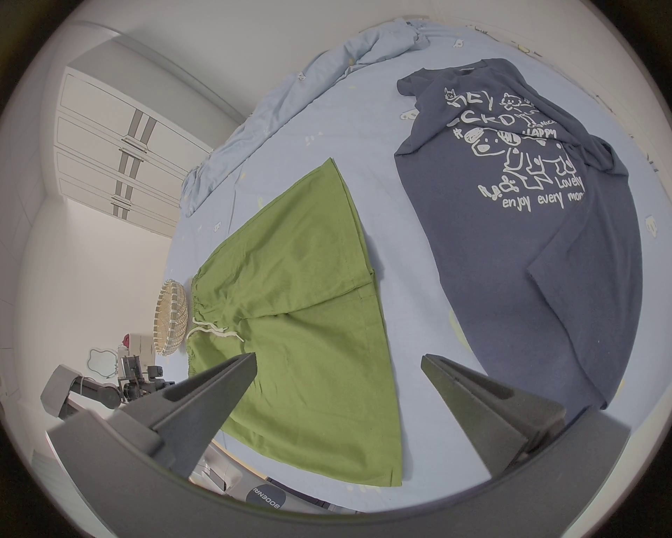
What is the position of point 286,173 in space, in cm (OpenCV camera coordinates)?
(-11.3, -21.7, 38.0)

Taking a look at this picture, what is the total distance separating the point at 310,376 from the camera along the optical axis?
217mm

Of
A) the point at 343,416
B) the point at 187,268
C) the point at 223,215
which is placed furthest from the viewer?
the point at 187,268

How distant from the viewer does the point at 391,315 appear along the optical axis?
190 millimetres

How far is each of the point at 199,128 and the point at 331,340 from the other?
5.140 ft

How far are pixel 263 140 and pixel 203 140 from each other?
84.8 cm

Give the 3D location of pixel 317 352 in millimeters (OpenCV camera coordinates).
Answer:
(-24, 108, 221)

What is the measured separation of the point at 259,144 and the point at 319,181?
0.446 meters

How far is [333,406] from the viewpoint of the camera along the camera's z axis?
190 mm

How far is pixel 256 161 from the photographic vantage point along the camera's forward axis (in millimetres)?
510

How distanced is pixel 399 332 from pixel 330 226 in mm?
168

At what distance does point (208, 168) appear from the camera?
0.737 metres

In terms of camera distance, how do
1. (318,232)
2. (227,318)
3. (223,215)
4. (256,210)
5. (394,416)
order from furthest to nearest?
(223,215) > (256,210) > (227,318) > (318,232) > (394,416)

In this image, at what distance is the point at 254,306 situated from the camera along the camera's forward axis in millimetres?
283

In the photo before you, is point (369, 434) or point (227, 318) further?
point (227, 318)

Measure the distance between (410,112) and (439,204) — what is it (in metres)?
0.211

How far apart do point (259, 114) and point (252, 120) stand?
0.119 ft

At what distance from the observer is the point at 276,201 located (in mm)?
360

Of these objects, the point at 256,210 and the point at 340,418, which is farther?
the point at 256,210

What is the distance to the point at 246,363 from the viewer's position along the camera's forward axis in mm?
80

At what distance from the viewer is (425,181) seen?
0.674ft

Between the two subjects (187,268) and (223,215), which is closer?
(223,215)

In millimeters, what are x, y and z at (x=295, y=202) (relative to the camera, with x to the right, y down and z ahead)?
(-75, -122, 320)
